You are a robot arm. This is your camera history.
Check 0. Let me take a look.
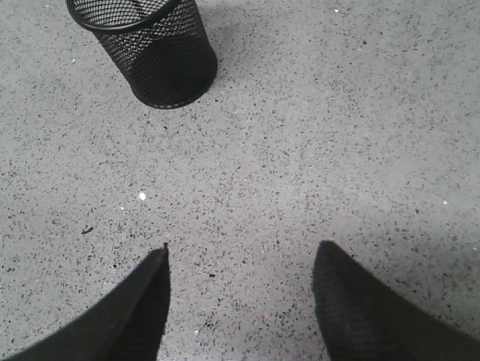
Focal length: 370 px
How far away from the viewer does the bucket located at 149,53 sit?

Around 25.9 centimetres.

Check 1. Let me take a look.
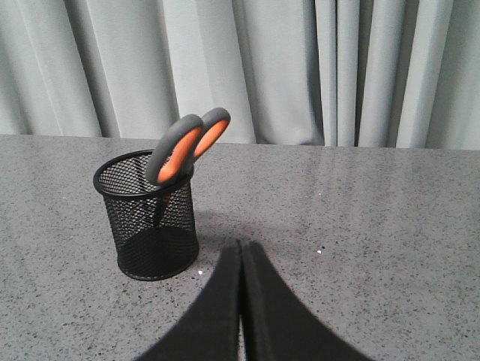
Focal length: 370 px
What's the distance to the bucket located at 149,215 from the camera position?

Around 30.8 centimetres.

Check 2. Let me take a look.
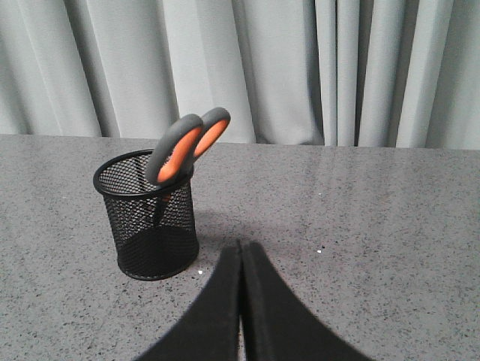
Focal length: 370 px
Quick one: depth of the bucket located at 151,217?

Around 31.0 centimetres.

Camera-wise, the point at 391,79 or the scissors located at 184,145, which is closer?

The scissors located at 184,145.

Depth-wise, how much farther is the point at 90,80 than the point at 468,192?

Around 20.2 centimetres.

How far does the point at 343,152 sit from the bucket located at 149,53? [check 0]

Around 15.6 centimetres.

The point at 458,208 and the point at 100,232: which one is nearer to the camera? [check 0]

The point at 458,208.

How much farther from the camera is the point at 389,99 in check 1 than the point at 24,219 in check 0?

25.9 centimetres.

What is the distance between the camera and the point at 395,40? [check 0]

Around 30.4 centimetres.

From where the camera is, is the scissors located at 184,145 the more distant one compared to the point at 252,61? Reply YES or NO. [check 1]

NO.

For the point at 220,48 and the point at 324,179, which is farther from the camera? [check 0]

The point at 220,48.

